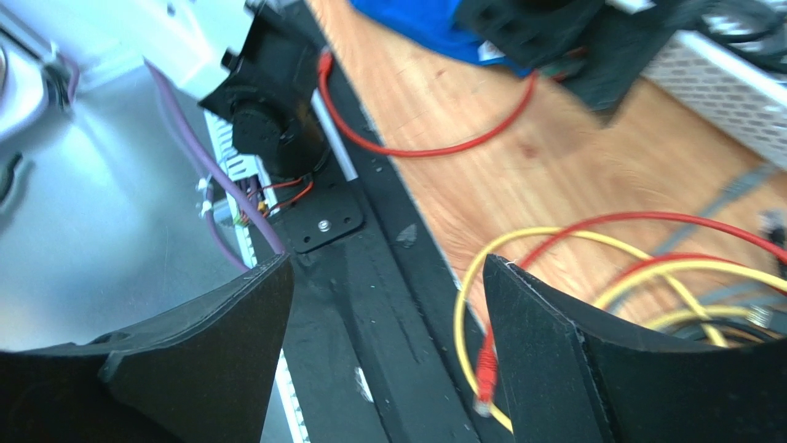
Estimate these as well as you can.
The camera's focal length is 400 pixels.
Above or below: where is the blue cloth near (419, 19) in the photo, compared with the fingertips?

Above.

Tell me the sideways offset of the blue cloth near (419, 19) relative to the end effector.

Right 1.4 inches.

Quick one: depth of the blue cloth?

17.7 inches.

